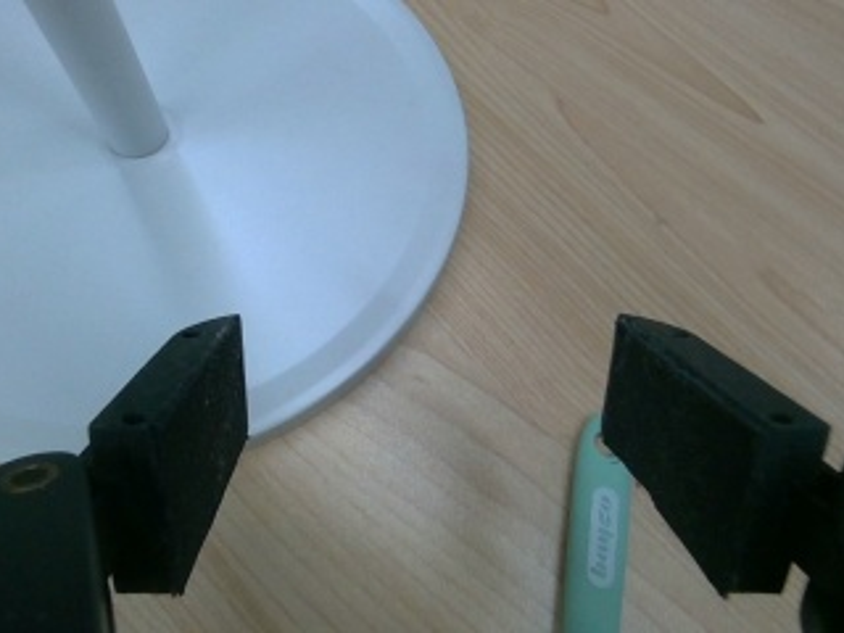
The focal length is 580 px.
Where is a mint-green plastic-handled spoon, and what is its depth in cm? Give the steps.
Position in the image: (602, 481)
Opposite edges: (571, 523), (626, 528)
Size in the image = sqrt((626 - 571)**2 + (528 - 523)**2) = 55 px
Real size ~ 1.4 cm
Distance from the camera = focal length * real size / size in the image = 580 * 1.4 / 55 = 14.8 cm
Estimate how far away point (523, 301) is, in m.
0.179
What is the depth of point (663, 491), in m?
0.085
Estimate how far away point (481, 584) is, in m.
0.149
